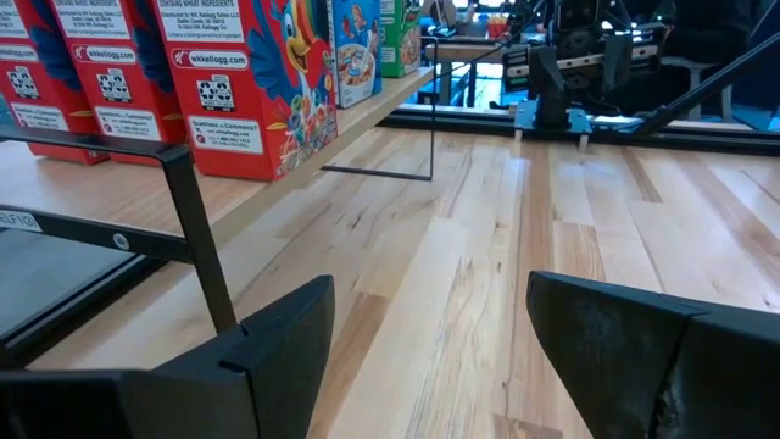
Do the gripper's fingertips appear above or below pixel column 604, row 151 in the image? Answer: The gripper's fingertips appear below pixel column 604, row 151 in the image.
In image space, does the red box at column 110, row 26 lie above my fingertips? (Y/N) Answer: Y.
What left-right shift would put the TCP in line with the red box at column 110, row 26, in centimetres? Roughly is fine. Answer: Just about 13 cm left.
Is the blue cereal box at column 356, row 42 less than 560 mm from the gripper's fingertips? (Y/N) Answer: Y
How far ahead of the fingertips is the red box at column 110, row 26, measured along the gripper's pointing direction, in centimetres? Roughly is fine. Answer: Roughly 8 cm.
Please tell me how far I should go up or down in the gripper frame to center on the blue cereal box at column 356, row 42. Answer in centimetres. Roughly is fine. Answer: The gripper should go 8 cm up.
